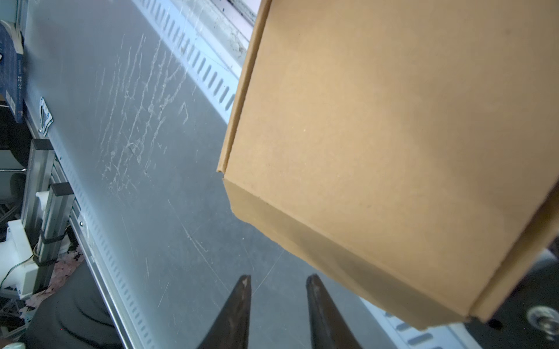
Query: Distance from the jaw tips to the cardboard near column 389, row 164 along the approach axis?
Result: 2.4 centimetres
Query: Tell me whether the cardboard is left or right of the end effector.
Result: Right
